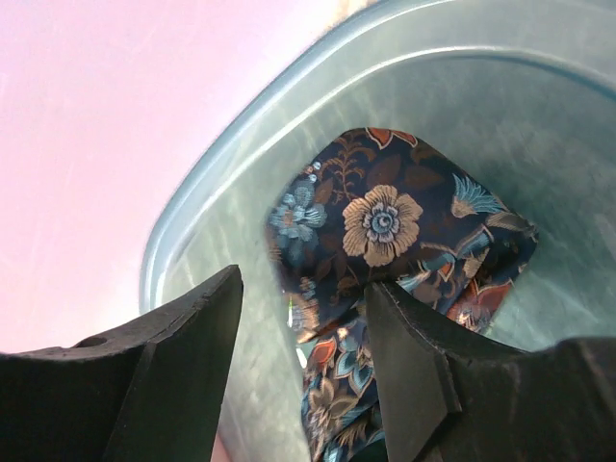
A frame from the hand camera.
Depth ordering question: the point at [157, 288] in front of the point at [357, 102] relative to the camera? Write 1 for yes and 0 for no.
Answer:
0
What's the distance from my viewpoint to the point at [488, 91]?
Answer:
6.0 inches.
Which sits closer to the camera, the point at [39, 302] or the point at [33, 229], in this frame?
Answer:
The point at [33, 229].
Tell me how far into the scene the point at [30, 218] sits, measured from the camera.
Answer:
8.0 inches.
